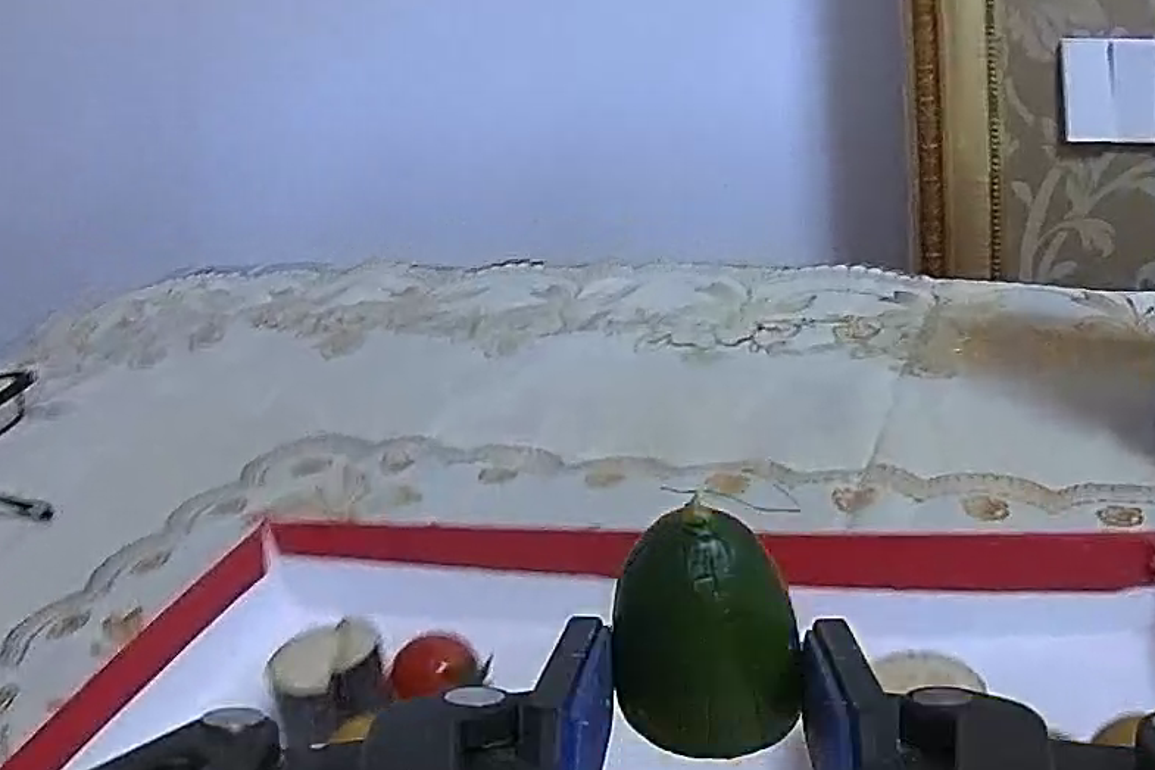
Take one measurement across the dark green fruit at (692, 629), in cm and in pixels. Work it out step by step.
Physical size ≈ 2.3 cm
Endpoints: (613, 633), (795, 624)
Apparent size = √((795 − 613)² + (633 − 624)²) = 182 px
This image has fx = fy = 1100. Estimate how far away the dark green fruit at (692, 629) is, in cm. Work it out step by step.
Distance from the camera = focal length × physical size / apparent size = 1100 × 2.3 / 182 = 13.9 cm
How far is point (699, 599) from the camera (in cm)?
13.1
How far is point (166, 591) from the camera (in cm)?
39.4
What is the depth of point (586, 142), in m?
1.055
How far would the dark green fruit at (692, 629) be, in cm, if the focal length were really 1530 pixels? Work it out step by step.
Distance from the camera = focal length × physical size / apparent size = 1530 × 2.3 / 182 = 19.3 cm
